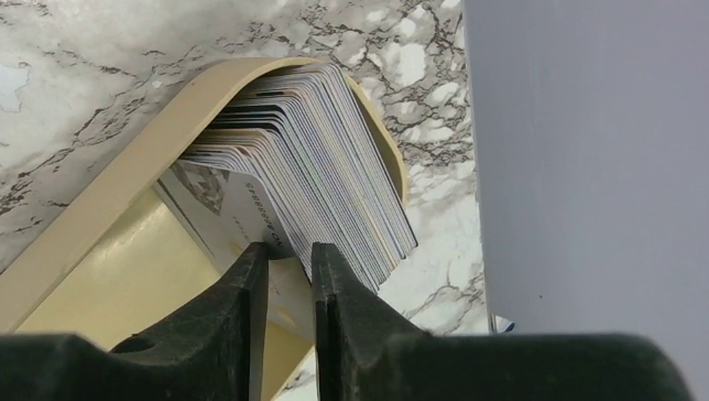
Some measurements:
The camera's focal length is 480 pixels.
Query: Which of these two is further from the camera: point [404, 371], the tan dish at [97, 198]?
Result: tan dish at [97, 198]
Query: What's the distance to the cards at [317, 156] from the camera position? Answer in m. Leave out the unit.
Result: 0.141
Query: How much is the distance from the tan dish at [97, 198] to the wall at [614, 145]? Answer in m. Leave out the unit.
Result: 0.273
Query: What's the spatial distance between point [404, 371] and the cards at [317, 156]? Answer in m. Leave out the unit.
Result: 0.112
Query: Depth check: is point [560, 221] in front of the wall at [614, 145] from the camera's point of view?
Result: no
